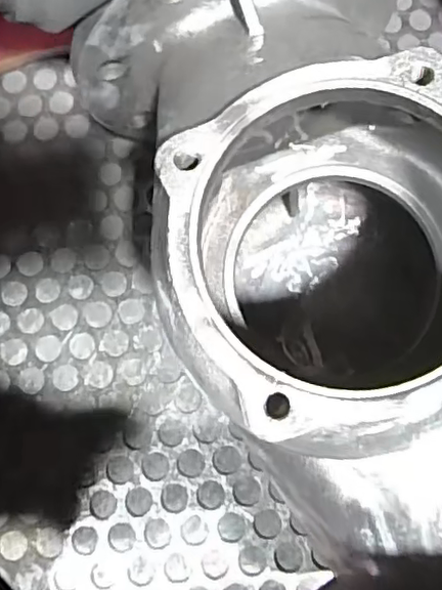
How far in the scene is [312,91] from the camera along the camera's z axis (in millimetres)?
270

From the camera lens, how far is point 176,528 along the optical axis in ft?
1.517

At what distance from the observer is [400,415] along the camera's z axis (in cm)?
25.8

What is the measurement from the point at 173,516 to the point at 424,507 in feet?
0.775

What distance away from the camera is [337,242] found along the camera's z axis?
459mm

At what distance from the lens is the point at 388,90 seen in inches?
10.44

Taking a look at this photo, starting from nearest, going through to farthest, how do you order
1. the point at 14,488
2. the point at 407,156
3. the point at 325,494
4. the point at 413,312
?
the point at 325,494 → the point at 407,156 → the point at 413,312 → the point at 14,488

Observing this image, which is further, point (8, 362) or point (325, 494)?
point (8, 362)

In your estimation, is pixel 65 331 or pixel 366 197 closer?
pixel 366 197

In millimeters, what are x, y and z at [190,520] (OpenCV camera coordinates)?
(-19, 165, 461)

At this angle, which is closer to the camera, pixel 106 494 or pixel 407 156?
pixel 407 156

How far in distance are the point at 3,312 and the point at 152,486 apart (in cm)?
18.2

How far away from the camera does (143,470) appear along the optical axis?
0.471 metres

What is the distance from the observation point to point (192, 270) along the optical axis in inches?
10.32

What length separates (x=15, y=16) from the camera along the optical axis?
0.304m

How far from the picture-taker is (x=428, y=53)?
26.2 centimetres

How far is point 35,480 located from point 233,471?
15.1 cm

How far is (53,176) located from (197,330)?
0.999 ft

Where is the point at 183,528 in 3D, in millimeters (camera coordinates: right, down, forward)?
(-25, 170, 461)

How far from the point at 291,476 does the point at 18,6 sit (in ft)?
0.884

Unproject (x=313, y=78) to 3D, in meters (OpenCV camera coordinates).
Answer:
(0.043, -0.101, 0.268)

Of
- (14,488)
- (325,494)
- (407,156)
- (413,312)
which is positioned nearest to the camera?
(325,494)

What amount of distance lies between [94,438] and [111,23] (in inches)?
12.04
